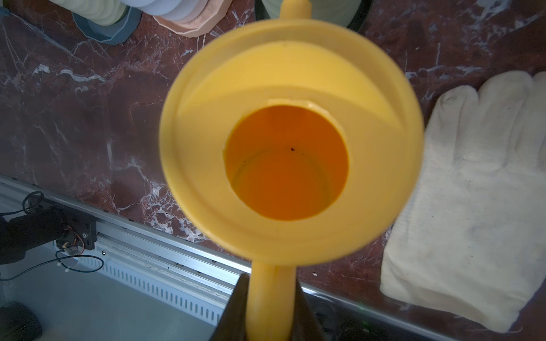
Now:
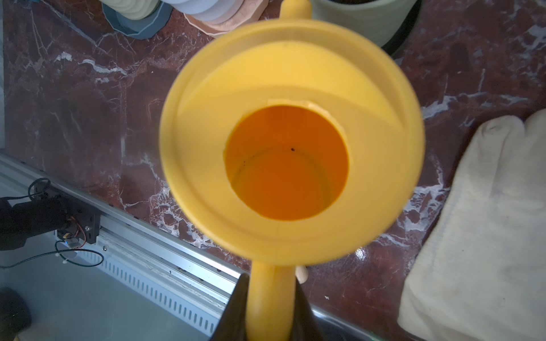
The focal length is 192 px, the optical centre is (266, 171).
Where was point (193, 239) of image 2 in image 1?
[186, 235]
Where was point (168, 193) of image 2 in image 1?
[158, 193]
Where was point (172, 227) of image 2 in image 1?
[166, 225]
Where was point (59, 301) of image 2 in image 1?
[66, 308]
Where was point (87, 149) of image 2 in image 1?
[75, 159]
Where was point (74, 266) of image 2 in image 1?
[75, 273]
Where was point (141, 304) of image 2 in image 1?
[144, 301]
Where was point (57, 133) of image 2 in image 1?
[44, 146]
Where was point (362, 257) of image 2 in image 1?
hidden
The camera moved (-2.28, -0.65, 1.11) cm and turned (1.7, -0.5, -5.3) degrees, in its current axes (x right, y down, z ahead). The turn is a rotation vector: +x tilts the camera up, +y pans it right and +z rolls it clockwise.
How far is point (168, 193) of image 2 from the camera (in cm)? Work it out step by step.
Match in image 1: (158, 193)
Lens distortion: small
Corrected for the turn = (158, 193) rotated by (-1.7, 0.5, 5.3) degrees = (158, 189)
Parallax in x = 158 - 168 = -10 px
Pixels from centre = 158 - 266 = -108 px
Depth = (focal length · move right - pixels from centre · move ahead) / parallax = (192 · (-2.28) - (-108) · 1.11) / (-10) = (-437.76 - (-119.88)) / (-10) = -317.88 / (-10) = 31.8 cm
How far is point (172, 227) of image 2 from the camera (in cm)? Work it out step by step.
Match in image 1: (166, 225)
Lens distortion: small
Corrected for the turn = (166, 225) rotated by (-1.7, 0.5, 5.3) degrees = (162, 221)
Parallax in x = 162 - 172 = -10 px
Pixels from centre = 162 - 266 = -104 px
Depth = (focal length · move right - pixels from centre · move ahead) / parallax = (192 · (-2.28) - (-104) · 1.11) / (-10) = (-437.76 - (-115.44)) / (-10) = -322.32 / (-10) = 32.2 cm
